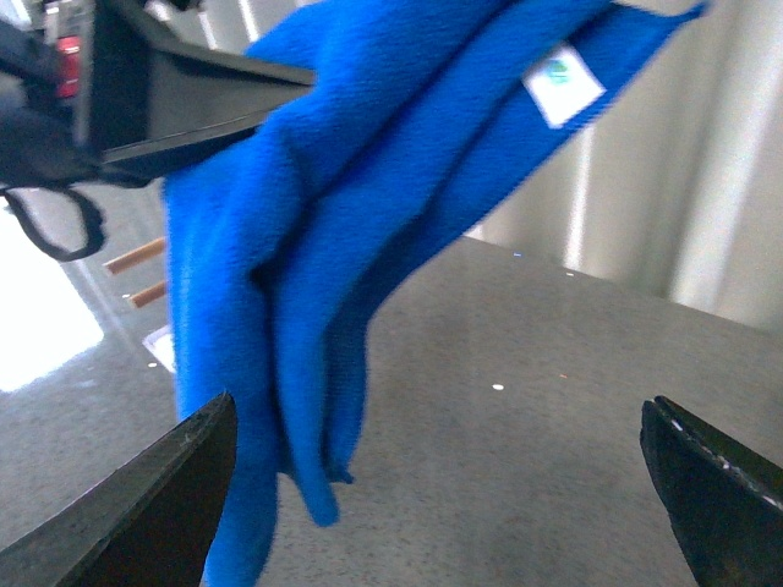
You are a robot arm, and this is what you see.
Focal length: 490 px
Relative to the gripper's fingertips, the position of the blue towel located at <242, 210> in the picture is higher.
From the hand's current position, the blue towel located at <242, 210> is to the left.
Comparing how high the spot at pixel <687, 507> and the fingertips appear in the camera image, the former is lower.
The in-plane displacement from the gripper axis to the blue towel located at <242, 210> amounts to 0.046 m left and 0.027 m up.
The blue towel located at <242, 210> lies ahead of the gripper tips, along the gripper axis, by 0.043 m.
